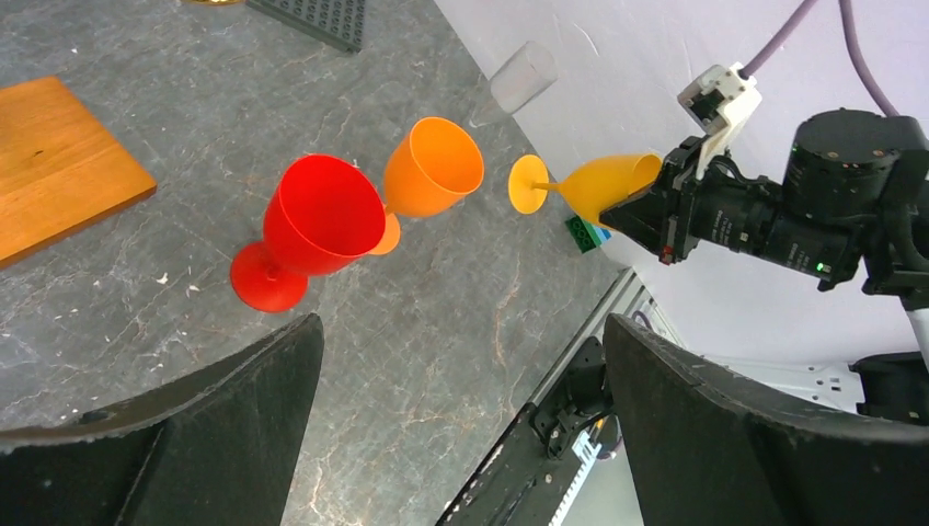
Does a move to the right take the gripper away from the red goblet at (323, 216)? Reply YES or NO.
YES.
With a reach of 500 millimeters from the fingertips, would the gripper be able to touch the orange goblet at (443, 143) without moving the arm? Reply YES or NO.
YES.
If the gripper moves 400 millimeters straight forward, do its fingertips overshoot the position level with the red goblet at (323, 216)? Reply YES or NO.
YES.
